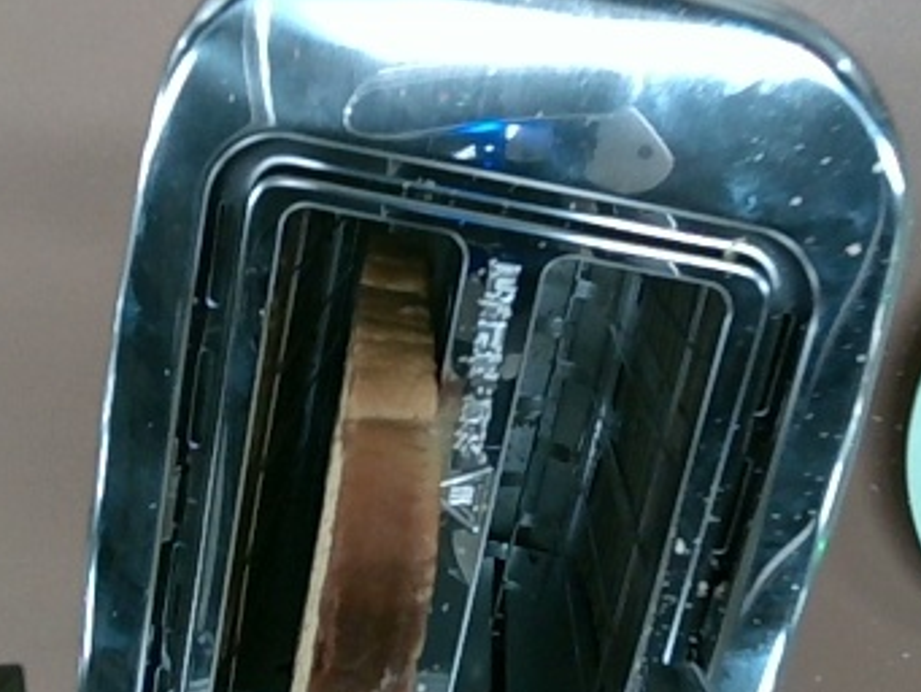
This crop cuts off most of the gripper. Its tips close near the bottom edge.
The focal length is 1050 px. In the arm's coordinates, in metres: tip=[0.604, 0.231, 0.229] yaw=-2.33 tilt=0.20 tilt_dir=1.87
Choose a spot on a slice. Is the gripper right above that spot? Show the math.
Slice: at (371, 587)
Going straight down, the gripper lands at: (348, 653)
Gap right in the picture ≈ 0.003 m
Gap up in the picture ≈ 0.010 m
Picture right, in the arm's axes = (cos(yaw), sin(yaw)) = (cos(-2.33), sin(-2.33)) = (-0.688, -0.725)
Picture up, in the arm's axes = (-sin(yaw), cos(yaw)) = (0.725, -0.688)
Move = gap right * picture right + gap up * picture up = 0.003 * (-0.688, -0.725) + 0.010 * (0.725, -0.688) = (0.005, -0.009) m
Goal = tip + move = (0.604, 0.231) + (0.005, -0.009) = (0.609, 0.222) m
Length of the move = sqrt(0.005^2 + (-0.009)^2) = 0.010 m
Lined up (within 0.02 m)? 0.010 < 0.02, so yes
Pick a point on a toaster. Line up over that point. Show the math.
Toaster: at (633, 168)
Going straight down, the gripper lands at: (348, 653)
Gap right in the picture ≈ 0.048 m
Gap up in the picture ≈ 0.073 m
Picture right, in the arm's axes = (cos(yaw), sin(yaw)) = (cos(-2.33), sin(-2.33)) = (-0.688, -0.725)
Picture up, in the arm's axes = (-sin(yaw), cos(yaw)) = (0.725, -0.688)
Move = gap right * picture right + gap up * picture up = 0.048 * (-0.688, -0.725) + 0.073 * (0.725, -0.688) = (0.020, -0.085) m
Goal = tip + move = (0.604, 0.231) + (0.020, -0.085) = (0.624, 0.146) m
Length of the move = sqrt(0.020^2 + (-0.085)^2) = 0.087 m
Lined up before moving (within 0.02 m)? 0.087 >= 0.02, so no
